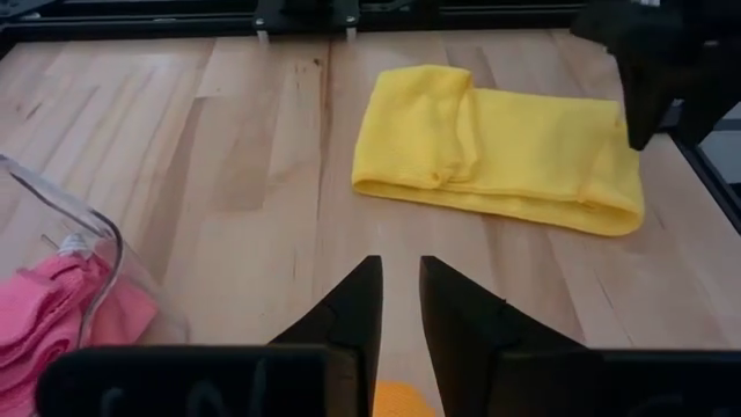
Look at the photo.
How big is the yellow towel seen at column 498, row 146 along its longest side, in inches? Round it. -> 9
